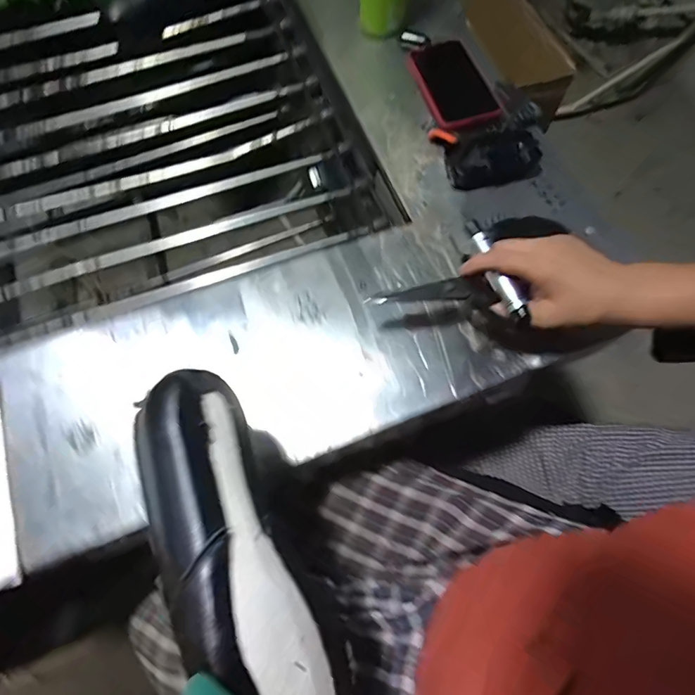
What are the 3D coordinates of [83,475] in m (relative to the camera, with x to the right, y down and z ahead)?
(-0.247, 0.120, 0.414)

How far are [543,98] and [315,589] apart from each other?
877 mm

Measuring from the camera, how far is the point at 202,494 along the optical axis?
0.27m

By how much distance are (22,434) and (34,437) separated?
0.036 ft

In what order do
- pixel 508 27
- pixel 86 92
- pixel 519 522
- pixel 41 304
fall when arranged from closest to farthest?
pixel 519 522, pixel 86 92, pixel 508 27, pixel 41 304

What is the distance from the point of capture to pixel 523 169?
53.2 centimetres

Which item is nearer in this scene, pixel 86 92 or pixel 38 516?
pixel 38 516

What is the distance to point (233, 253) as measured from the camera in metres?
0.86

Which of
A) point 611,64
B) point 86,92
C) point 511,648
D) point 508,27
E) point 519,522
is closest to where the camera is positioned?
point 511,648

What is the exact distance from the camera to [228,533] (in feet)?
0.87

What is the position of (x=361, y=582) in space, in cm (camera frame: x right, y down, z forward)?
(1.5, 26.0, 49.0)

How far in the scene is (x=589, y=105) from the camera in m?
1.59

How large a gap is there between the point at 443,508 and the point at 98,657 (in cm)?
52.5

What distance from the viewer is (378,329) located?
46.3 centimetres

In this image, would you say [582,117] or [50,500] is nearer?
[50,500]

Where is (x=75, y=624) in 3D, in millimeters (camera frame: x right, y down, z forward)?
(-580, 591, 945)

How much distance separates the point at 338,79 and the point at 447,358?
0.41 m

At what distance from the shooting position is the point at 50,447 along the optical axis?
41.9cm

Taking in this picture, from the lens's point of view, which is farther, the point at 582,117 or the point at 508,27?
the point at 582,117

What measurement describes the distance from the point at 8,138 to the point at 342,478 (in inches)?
25.35

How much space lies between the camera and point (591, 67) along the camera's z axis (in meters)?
1.52

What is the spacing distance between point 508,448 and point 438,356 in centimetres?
29.1

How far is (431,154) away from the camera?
21.11 inches
